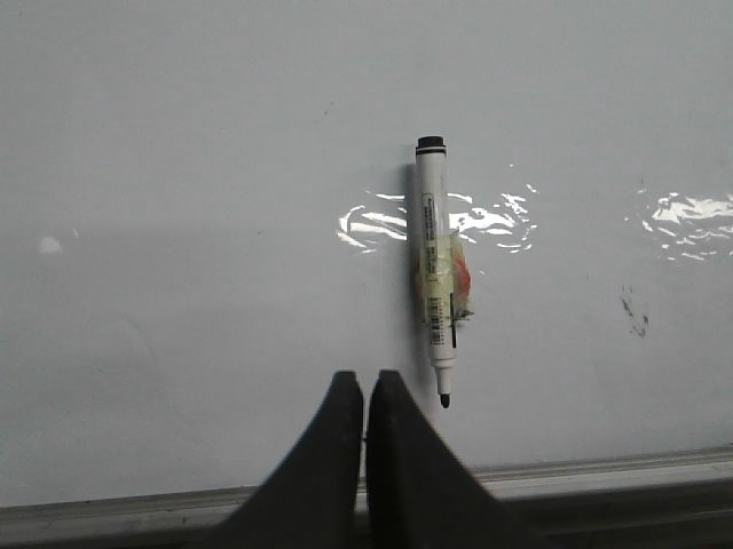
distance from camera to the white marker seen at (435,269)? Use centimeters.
27.7 cm
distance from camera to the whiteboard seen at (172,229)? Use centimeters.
28.5 cm
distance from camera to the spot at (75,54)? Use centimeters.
27.8 cm
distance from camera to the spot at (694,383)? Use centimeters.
32.1 cm
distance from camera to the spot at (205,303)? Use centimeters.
28.8 cm
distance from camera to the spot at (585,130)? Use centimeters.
30.8 cm
